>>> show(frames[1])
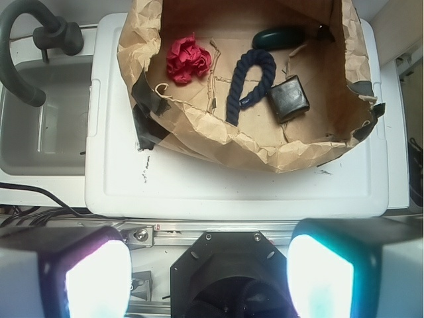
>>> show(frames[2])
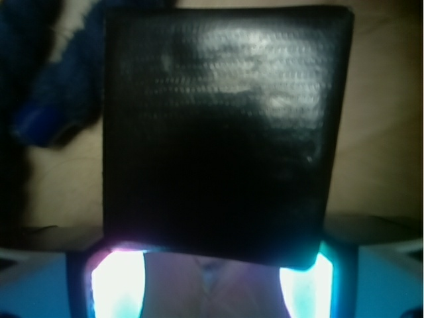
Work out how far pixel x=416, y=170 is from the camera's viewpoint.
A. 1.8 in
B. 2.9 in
B

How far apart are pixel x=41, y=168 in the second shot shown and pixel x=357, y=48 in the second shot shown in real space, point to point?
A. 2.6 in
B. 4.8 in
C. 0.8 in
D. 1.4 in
B

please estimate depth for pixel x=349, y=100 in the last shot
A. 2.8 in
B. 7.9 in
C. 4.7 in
A

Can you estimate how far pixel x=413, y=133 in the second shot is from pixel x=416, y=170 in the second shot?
0.6 in

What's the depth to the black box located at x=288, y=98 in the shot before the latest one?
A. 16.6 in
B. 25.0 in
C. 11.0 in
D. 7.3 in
C

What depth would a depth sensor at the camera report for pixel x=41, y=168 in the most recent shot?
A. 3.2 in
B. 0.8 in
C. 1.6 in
A

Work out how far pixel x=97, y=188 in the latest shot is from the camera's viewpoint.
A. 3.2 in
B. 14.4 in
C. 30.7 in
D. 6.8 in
A

